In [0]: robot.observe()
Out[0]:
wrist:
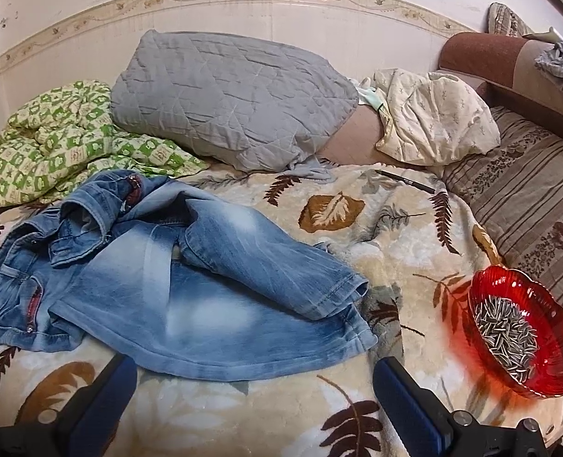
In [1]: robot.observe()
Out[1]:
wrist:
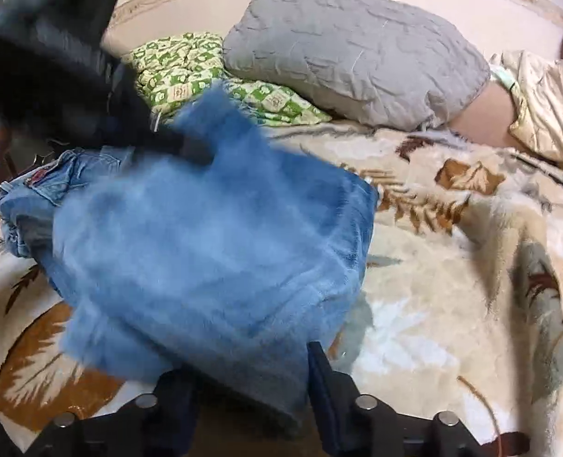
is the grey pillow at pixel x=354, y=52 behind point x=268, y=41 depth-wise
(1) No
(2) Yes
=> (1) No
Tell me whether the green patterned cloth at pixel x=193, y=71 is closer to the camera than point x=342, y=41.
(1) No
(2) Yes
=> (1) No
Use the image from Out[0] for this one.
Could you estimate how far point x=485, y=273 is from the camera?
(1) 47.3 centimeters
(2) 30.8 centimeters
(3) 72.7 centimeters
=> (2) 30.8 centimeters
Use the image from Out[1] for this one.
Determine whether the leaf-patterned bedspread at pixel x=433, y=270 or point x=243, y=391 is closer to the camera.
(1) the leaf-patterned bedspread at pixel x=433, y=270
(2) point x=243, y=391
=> (2) point x=243, y=391
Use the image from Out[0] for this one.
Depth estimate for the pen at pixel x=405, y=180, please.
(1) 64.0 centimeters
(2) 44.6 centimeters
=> (1) 64.0 centimeters
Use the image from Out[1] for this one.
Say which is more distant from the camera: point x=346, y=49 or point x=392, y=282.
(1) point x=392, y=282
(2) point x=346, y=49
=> (2) point x=346, y=49
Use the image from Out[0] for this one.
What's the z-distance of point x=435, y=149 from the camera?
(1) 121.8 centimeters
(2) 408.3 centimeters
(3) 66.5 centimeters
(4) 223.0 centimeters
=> (3) 66.5 centimeters
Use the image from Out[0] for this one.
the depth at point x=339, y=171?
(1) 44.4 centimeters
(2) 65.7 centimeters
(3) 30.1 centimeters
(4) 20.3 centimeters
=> (2) 65.7 centimeters
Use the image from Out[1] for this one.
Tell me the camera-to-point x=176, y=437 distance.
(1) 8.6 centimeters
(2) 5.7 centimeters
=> (2) 5.7 centimeters
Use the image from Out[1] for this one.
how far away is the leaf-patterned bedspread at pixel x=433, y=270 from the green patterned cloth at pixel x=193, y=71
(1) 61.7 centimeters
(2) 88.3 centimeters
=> (1) 61.7 centimeters
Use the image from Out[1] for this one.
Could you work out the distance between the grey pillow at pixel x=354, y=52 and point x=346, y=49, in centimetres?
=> 2.0 centimeters
